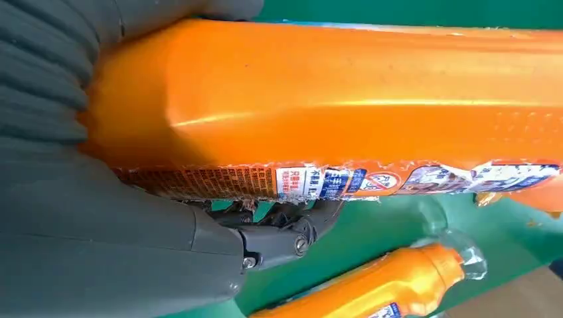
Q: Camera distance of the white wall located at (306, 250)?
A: not in the image
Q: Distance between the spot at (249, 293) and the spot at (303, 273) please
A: 7 centimetres
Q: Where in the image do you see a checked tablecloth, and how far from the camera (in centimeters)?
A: not in view
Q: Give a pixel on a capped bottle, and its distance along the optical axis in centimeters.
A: (379, 285), 32 centimetres
